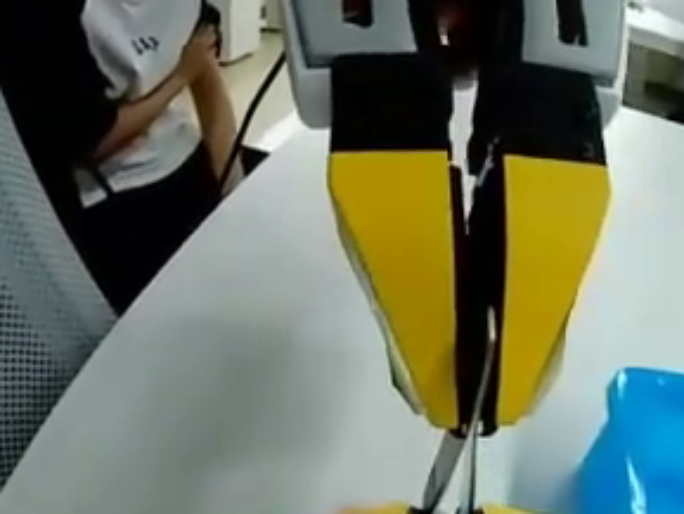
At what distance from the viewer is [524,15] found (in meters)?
0.092

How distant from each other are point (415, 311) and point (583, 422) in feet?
0.525

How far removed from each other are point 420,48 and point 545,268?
0.049m

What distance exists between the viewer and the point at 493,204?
0.084 metres

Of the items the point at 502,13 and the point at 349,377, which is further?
the point at 349,377

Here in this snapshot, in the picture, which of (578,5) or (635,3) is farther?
(635,3)

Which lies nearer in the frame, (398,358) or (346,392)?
(398,358)

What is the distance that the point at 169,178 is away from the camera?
82.6cm

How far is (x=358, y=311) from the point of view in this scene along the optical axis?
0.249m

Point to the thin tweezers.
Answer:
[446,465]

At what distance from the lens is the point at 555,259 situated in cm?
7.8

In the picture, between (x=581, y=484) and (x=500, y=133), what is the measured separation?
0.488 feet

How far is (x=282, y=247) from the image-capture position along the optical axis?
29.1cm

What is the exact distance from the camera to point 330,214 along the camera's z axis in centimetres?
31.9

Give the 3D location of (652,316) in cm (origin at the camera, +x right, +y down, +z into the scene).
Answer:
(17.7, 3.3, 24.6)

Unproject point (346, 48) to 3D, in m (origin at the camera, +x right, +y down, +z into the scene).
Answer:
(0.000, -0.040, 0.091)

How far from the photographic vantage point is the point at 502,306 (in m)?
0.077

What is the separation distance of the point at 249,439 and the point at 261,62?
3389 millimetres
